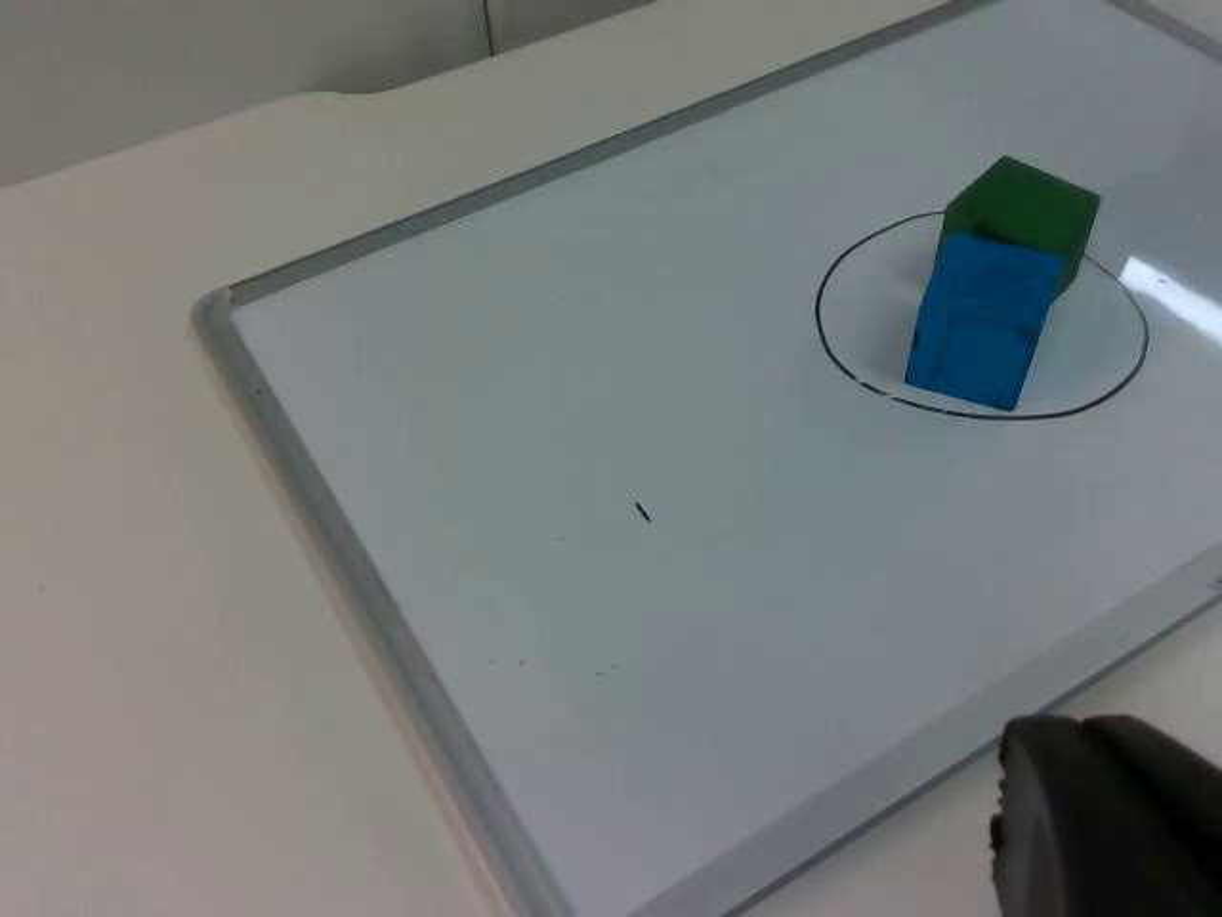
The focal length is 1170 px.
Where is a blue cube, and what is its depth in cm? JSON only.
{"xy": [990, 295], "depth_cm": 48.3}
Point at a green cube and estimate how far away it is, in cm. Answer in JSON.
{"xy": [1020, 205], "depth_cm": 51.9}
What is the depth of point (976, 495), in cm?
48.2
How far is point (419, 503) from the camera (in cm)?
49.5
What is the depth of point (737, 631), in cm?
44.6
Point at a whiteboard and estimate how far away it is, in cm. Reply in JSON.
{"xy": [701, 597], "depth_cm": 45.6}
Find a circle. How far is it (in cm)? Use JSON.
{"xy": [1093, 348], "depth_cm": 53.4}
